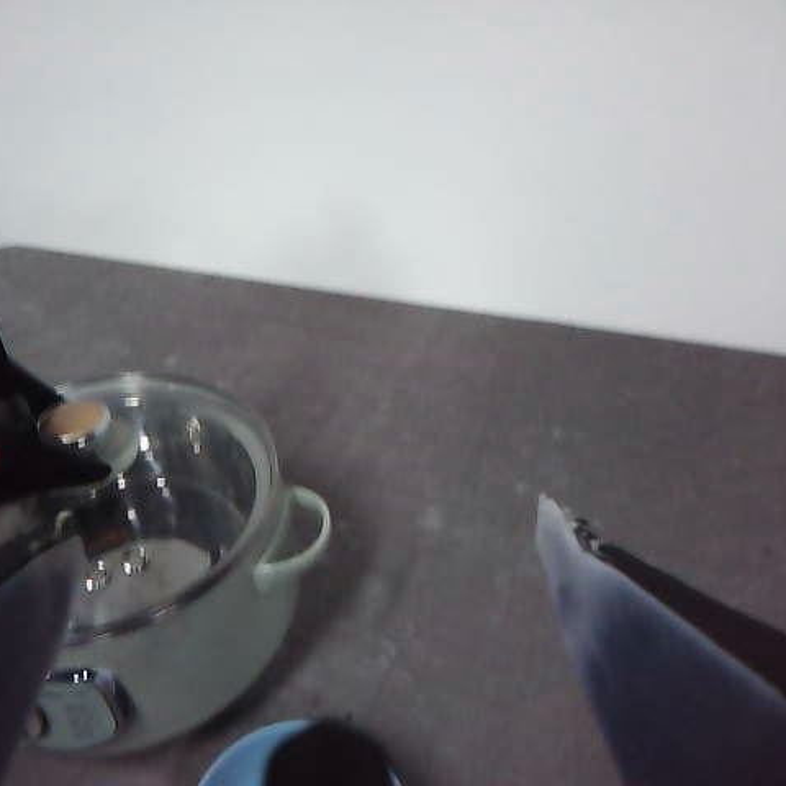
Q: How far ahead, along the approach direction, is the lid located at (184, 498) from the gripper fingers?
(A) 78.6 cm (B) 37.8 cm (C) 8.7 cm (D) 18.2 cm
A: (B) 37.8 cm
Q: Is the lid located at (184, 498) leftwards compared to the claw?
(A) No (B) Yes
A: (B) Yes
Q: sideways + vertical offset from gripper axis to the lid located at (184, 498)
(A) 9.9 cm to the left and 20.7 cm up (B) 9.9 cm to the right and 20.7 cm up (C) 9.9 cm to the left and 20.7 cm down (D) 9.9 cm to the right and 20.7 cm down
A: (C) 9.9 cm to the left and 20.7 cm down
